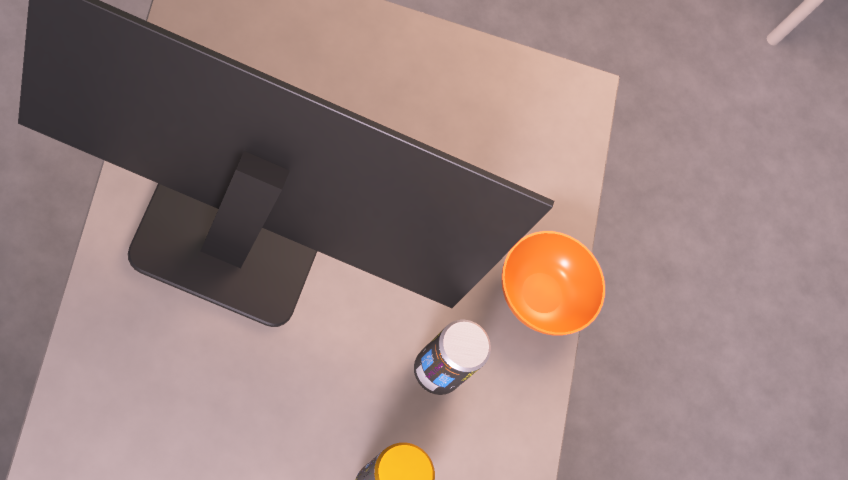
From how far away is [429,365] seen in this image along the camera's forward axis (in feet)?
6.153

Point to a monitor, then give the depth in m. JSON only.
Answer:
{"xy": [258, 169], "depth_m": 1.667}

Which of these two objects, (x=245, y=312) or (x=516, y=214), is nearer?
(x=516, y=214)

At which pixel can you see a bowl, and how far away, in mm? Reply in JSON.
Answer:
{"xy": [553, 283], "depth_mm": 2033}

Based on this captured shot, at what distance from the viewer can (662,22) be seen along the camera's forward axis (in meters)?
3.246

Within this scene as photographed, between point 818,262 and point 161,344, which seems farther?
point 818,262

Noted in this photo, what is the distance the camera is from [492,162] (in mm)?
2074

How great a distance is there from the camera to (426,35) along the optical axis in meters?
2.114

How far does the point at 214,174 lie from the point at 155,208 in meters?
0.184

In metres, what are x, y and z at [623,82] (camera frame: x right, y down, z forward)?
(0.417, -0.329, 3.165)

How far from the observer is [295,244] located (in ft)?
6.369

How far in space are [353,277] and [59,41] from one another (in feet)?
1.768

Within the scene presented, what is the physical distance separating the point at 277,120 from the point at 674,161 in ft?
5.540

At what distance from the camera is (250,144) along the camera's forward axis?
1.654m

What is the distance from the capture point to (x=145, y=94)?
162.9 centimetres

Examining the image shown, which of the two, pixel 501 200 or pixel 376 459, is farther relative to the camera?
pixel 376 459

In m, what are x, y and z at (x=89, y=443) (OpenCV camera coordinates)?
(-0.396, 0.241, 1.793)

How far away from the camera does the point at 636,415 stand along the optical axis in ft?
9.552

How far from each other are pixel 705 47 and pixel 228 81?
1908 millimetres
